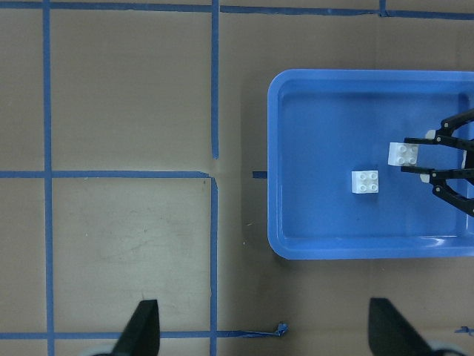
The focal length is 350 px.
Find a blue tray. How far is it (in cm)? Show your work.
Position in the image: (285, 223)
Edges: (370, 70), (370, 258)
Size in the image = 258 - 70 = 188 px
Physical size ≈ 25.8 cm
Depth = focal length * physical size / size in the image = 350 * 25.8 / 188 = 48.0 cm
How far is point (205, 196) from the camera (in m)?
0.504
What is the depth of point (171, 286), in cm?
51.2
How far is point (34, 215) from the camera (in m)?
0.497
